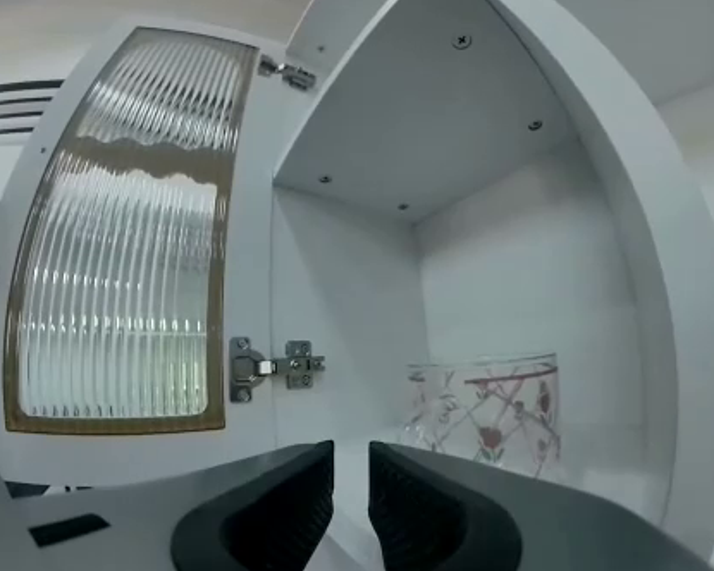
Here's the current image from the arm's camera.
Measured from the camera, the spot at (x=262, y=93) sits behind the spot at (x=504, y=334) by 43 mm.
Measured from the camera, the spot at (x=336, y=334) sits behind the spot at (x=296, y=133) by 47 mm.
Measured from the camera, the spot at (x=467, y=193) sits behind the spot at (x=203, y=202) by 94 mm.
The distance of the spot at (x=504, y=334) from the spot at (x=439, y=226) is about 186 mm.
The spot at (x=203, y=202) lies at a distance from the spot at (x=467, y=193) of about 326 mm.
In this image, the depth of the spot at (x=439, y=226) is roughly 384 mm.
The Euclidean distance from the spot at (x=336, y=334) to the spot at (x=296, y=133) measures 216 mm.
